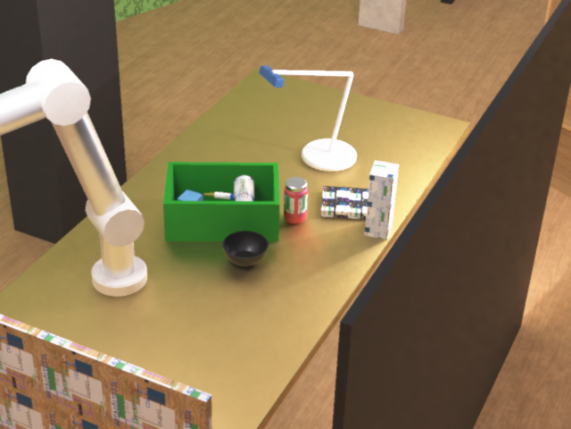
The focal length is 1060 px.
Q1. Depth of the bowl seen at (245,248) from the viewer? Spell it out.
A1. two hundred seventy-six centimetres

Q2. Please tell me the depth of the jar seen at (295,200) as seen from the camera. Spell it out.
A2. two hundred eighty-two centimetres

Q3. Camera distance of the box seen at (381,199)? Spell it out.
A3. two hundred seventy-five centimetres

Q4. Determine the distance from the bowl seen at (245,248) to the jar seen at (295,200). Spell it out.
A4. nineteen centimetres

Q5. Is the book seen at (344,202) more in the foreground than pixel (44,130)?
A5. yep

Q6. Give the depth of pixel (243,164) relative to the camera. Spell it out.
A6. two hundred eighty-eight centimetres

Q7. Is pixel (325,153) less than 200 centimetres away from where the picture was taken?
A7. nope

